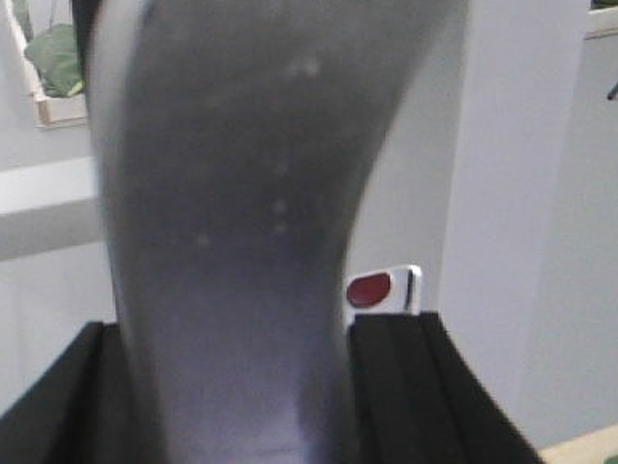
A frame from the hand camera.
closest to cam between point x=601, y=321 and point x=212, y=382? Tell me briefly.
Point x=212, y=382 sits closer.
Please compute the straight-line distance between point x=357, y=363 and point x=212, y=382. Tell me briefly.
Roughly 2.0 centimetres in a straight line.
For this image, determine the depth of point x=206, y=336. Tell me briefly.
That's 7.9 centimetres.
Please tell me the depth of point x=357, y=363 as seen from the camera. Tell me briefly.
That's 9.4 centimetres.
From this vantage point, how far off is point x=353, y=37? Tell me briefly.
It's 6.8 centimetres away.
What's the range from the camera to point x=360, y=159? Tell me briefly.
It's about 7.4 centimetres away.
distance from camera to point x=317, y=246? Tell me briefly.
Roughly 7.7 centimetres.
